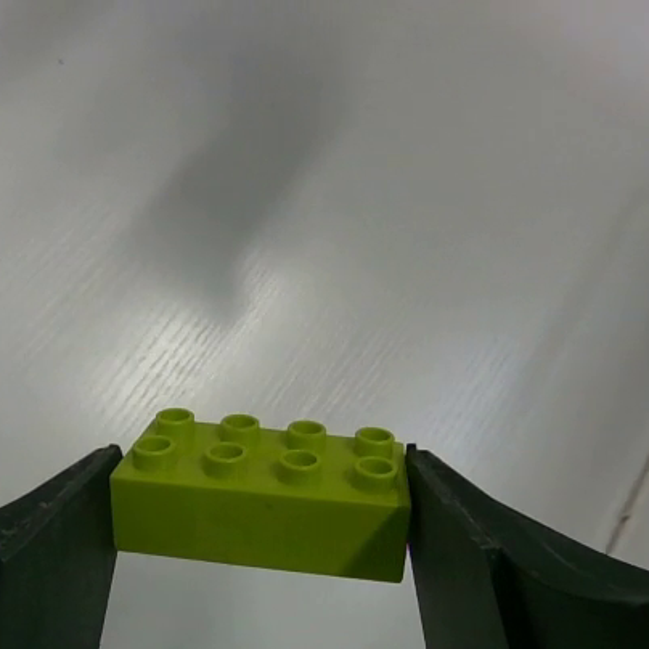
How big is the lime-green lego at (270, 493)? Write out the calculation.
True span ≈ 6.2 cm
Edges: (111, 477), (408, 507)
Span in the image = √((408 − 111)² + (507 − 477)²) = 299 px
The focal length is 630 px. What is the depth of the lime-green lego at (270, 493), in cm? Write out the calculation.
Depth = focal length × true span ÷ span in the image = 630 × 6.2 ÷ 299 = 13.1 cm
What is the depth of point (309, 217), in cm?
34.5
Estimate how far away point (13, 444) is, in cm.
28.5
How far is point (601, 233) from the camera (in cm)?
40.2
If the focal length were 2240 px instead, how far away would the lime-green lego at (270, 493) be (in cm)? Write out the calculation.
Depth = focal length × true span ÷ span in the image = 2240 × 6.2 ÷ 299 = 46.4 cm
